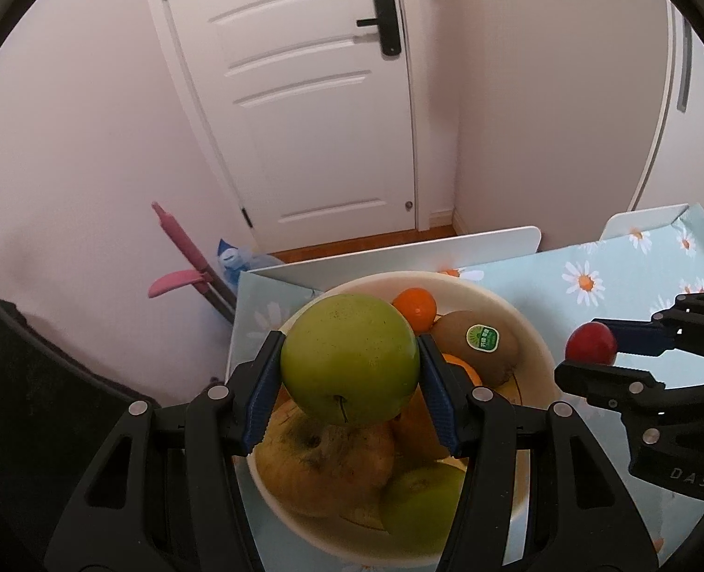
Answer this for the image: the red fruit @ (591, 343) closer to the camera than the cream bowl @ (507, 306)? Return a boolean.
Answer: True
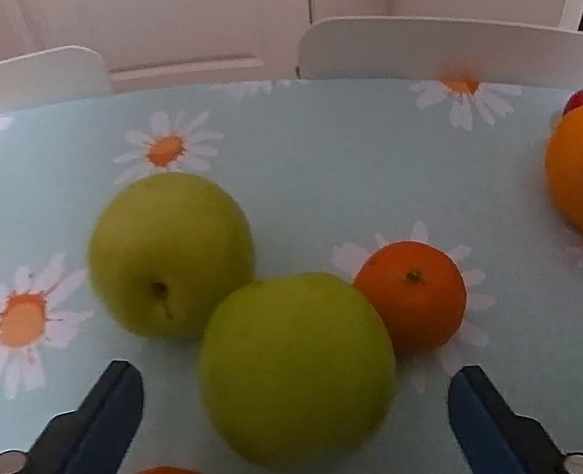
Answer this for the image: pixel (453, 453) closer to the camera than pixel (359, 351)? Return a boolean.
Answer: False
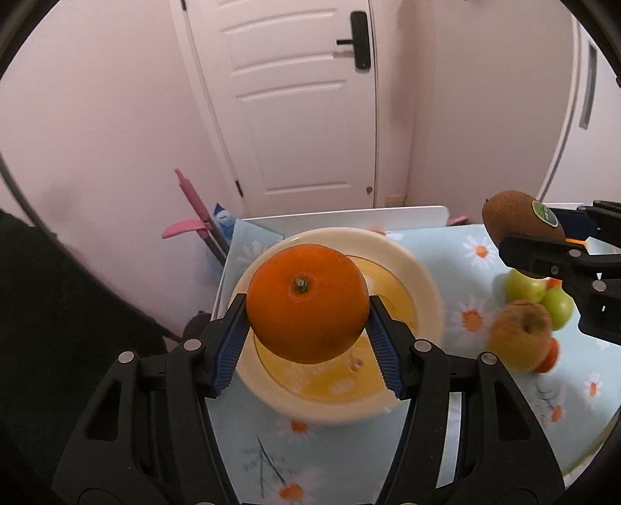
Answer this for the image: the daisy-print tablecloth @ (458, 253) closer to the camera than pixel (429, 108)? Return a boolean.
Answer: True
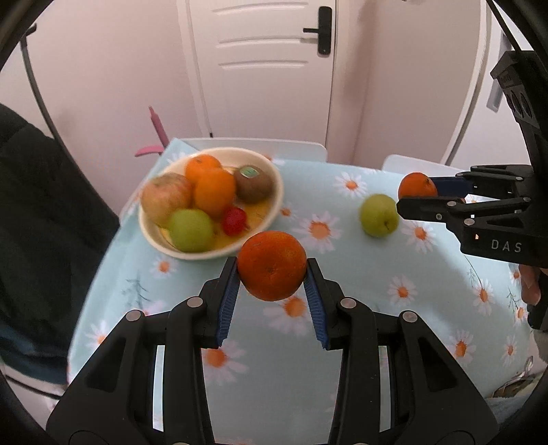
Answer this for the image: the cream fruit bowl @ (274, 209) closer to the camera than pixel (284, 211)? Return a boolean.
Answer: True
